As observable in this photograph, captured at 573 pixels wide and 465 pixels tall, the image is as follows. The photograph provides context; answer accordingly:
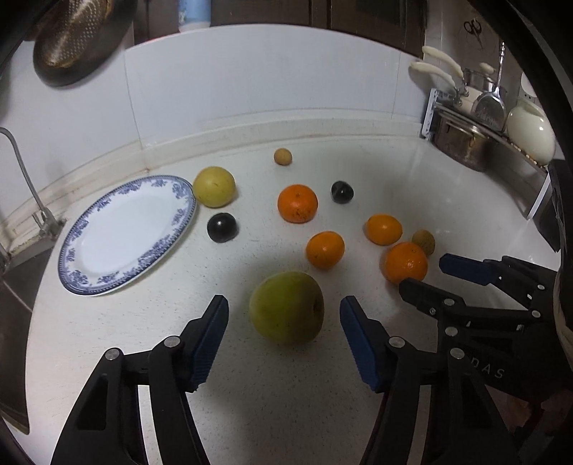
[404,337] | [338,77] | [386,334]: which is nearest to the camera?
[386,334]

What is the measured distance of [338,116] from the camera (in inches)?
16.23

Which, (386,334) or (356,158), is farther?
(356,158)

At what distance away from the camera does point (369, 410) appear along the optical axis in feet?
0.348

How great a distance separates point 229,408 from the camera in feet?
0.359

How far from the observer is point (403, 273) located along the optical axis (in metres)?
0.157

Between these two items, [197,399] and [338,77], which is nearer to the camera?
[197,399]

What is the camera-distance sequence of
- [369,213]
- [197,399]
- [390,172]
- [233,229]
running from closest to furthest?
[197,399] → [233,229] → [369,213] → [390,172]

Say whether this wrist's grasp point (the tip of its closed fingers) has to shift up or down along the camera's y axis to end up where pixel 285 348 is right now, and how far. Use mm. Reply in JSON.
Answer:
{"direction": "down", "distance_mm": 39}

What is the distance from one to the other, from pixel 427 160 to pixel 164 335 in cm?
54.2

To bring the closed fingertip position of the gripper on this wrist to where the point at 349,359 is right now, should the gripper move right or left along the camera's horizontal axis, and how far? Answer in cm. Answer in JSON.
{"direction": "right", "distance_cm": 4.6}

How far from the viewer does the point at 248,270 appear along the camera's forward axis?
189 millimetres

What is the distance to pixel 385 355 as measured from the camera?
2.66 inches

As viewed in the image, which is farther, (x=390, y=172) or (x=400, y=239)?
(x=390, y=172)

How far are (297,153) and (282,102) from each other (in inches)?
4.64

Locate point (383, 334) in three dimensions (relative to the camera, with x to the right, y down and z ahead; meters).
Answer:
(0.040, 0.037, 0.078)

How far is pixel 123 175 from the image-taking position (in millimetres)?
323

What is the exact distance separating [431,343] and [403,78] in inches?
22.96

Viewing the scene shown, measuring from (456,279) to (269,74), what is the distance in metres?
0.425

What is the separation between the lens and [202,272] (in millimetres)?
186

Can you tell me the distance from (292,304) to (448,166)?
0.507 m

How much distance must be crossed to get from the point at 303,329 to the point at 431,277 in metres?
0.148

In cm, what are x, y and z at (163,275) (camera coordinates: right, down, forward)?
(-11.2, 3.1, 18.2)

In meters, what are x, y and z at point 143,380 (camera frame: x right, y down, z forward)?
(-0.053, 0.051, 0.058)

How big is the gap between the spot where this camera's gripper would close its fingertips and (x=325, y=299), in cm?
5.2

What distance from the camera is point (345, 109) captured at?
1.353 ft

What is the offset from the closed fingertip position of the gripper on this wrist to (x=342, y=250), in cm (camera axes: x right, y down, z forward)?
(5.0, -2.9, 5.1)
